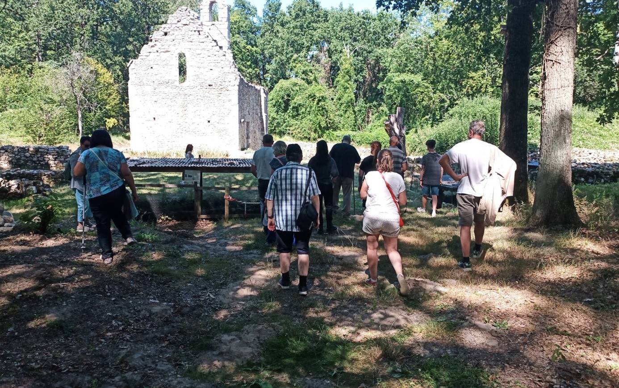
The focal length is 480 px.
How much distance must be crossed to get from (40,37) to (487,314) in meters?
46.2

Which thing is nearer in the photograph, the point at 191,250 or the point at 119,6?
the point at 191,250

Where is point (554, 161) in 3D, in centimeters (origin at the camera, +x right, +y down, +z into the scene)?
(376, -50, 739)

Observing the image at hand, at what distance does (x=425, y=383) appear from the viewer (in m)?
3.66

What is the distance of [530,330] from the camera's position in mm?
4535

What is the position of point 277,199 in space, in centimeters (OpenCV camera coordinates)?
(-36, 6, 532)

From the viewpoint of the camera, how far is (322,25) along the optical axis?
166 feet

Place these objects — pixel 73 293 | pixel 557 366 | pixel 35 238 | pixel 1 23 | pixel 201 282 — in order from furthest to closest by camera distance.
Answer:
pixel 1 23 → pixel 35 238 → pixel 201 282 → pixel 73 293 → pixel 557 366

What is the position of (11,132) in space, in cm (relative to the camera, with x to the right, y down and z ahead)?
(-1711, -352, 2761)

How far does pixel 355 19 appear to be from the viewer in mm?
48531

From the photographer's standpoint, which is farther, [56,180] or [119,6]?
[119,6]

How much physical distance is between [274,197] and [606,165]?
13.2 metres

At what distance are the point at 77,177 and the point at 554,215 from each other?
24.2 feet

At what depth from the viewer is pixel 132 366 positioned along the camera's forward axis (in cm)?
382

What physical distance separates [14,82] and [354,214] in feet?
108

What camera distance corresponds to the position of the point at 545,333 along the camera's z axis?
4449 mm

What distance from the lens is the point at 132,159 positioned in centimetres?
1194

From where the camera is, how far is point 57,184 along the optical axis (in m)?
14.8

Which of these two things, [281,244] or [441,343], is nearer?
[441,343]

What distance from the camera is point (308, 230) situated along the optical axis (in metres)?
5.29

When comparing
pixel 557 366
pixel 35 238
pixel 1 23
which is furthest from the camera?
pixel 1 23

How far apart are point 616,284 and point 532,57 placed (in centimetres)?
2078

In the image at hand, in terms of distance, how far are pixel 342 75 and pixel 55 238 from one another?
3964 centimetres
